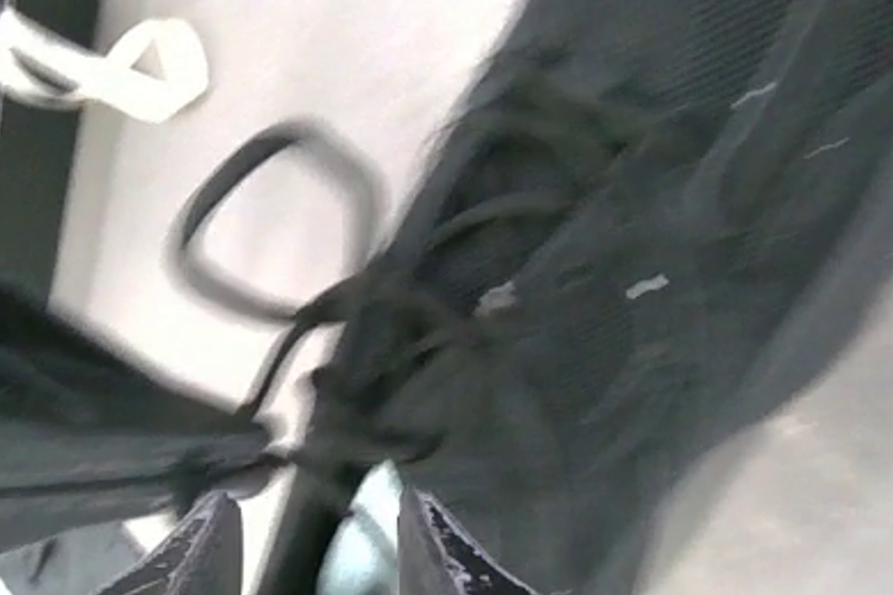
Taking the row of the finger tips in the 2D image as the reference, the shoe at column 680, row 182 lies above it.
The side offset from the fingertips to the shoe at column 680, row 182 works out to 7.1 centimetres right.
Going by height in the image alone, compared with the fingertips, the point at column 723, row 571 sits lower.
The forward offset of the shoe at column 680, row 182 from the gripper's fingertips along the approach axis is 6.4 centimetres.
